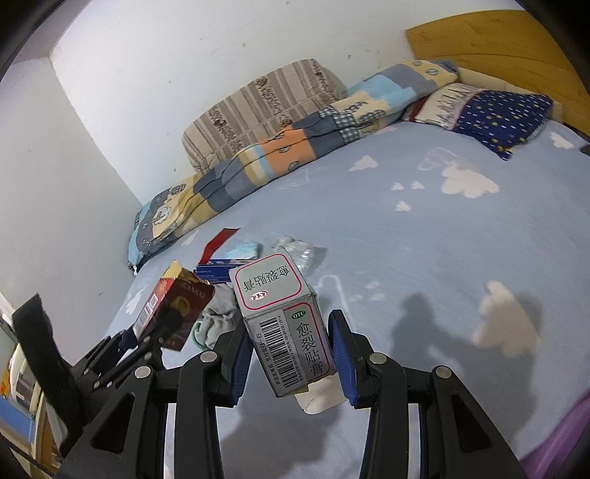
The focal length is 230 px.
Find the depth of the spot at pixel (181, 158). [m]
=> 1.090 m.
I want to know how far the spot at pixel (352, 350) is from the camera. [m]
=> 0.081 m.
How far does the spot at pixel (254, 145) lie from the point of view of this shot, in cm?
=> 79.0 cm.
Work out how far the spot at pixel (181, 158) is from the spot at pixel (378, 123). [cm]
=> 102.0 cm.
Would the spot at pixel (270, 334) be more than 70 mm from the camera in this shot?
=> Yes.
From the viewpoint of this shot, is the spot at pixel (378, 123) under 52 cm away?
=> No.
